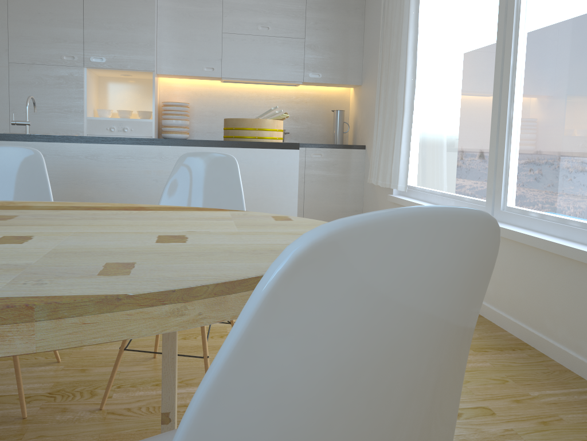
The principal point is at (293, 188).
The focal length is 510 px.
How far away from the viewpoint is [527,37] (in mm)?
2704

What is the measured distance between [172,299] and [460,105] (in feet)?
9.88

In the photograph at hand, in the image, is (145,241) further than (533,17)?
No

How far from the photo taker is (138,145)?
9.32 ft

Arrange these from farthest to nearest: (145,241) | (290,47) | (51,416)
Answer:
1. (290,47)
2. (51,416)
3. (145,241)

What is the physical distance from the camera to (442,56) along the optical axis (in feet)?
11.9

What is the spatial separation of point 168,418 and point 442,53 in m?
3.17

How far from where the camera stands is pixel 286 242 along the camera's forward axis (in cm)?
114

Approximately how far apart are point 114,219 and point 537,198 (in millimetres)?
2124

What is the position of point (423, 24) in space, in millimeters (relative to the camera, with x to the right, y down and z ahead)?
(1011, -1270, 3949)

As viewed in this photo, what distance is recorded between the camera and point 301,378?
379 millimetres

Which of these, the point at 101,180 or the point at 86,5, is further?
the point at 86,5

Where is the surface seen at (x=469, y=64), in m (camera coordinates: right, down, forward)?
(1.13, -0.80, 3.27)

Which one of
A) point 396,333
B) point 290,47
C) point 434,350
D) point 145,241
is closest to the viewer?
point 396,333

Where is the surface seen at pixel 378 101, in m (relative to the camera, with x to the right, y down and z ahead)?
(0.75, -0.76, 4.46)

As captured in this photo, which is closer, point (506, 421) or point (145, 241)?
point (145, 241)

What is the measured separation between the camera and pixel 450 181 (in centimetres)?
349

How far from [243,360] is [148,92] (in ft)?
16.6

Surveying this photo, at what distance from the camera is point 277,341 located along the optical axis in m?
0.36

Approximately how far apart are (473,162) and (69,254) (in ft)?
9.04

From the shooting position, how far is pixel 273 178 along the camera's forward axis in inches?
118

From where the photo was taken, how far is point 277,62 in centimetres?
493

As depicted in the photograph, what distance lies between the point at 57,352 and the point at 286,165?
1.54 meters
